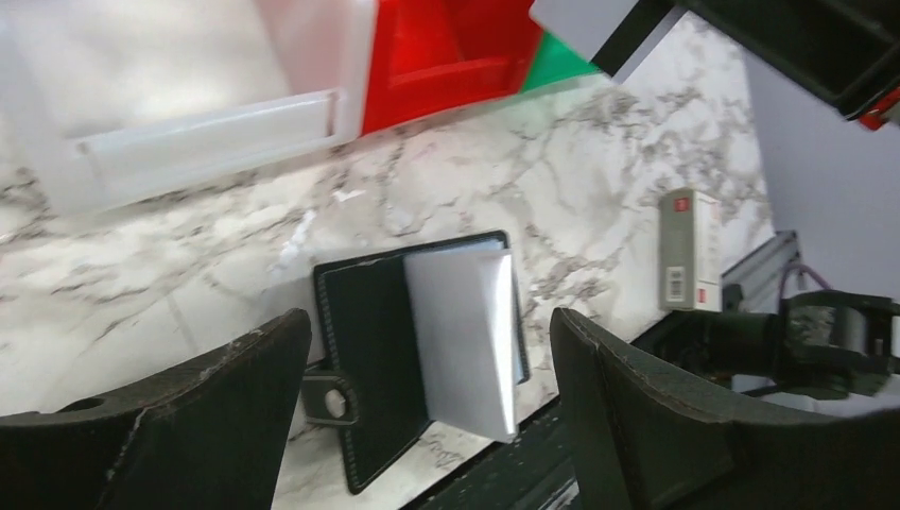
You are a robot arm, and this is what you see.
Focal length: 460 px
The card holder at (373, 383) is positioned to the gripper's left.
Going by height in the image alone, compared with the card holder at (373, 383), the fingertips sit higher.
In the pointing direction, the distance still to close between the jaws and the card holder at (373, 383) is 1.5 centimetres.
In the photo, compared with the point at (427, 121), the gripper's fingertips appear lower.
